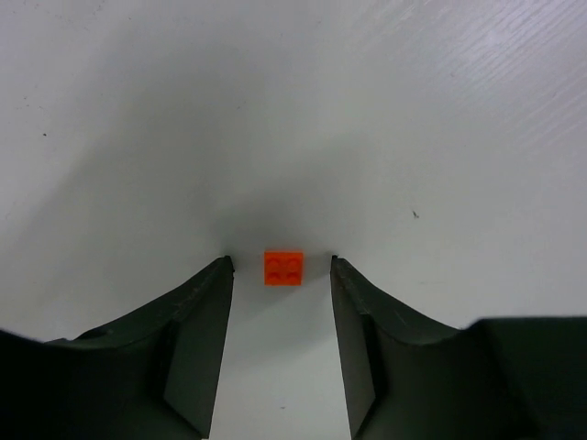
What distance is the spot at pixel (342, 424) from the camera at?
roughly 22.7 cm
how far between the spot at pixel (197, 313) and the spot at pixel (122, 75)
roughly 7.4 cm
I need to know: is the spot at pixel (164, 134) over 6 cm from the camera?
yes
